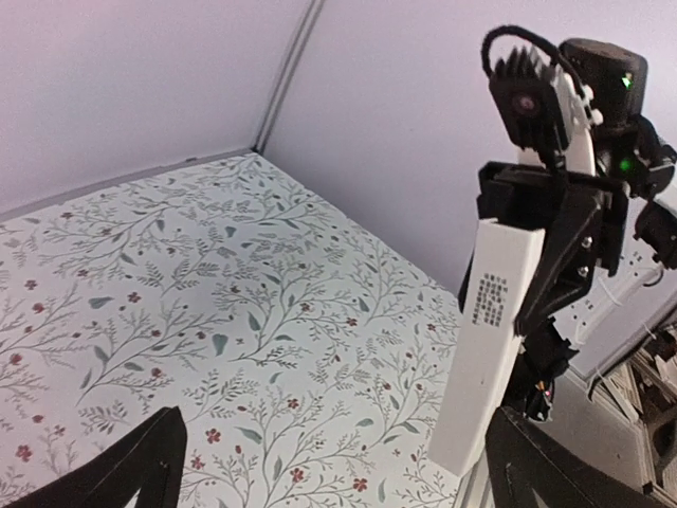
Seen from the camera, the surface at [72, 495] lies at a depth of 5cm.
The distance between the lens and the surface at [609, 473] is 47cm.
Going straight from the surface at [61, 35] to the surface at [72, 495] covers 54cm.
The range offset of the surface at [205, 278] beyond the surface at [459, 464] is 30cm.
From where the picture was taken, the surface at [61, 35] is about 33cm away.
